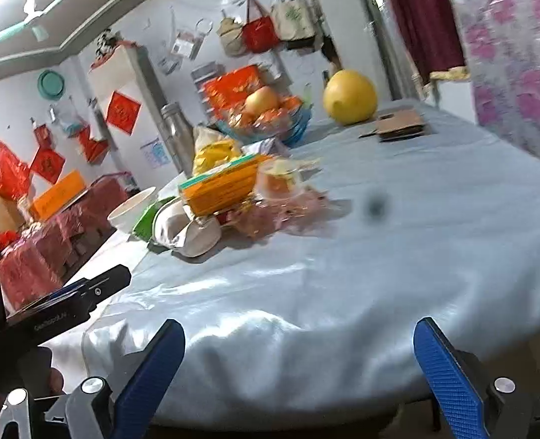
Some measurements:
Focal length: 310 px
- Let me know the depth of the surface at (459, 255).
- 7.3in from the camera.
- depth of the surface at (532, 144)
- It's roughly 16.4in from the lens.
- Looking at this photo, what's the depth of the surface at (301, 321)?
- I'd say 8.0in.
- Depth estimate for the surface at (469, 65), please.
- About 22.0in.
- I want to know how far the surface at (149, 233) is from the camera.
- Close to 17.0in.
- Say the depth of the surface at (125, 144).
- The depth is 103.5in.
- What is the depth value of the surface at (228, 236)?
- Its depth is about 14.9in.
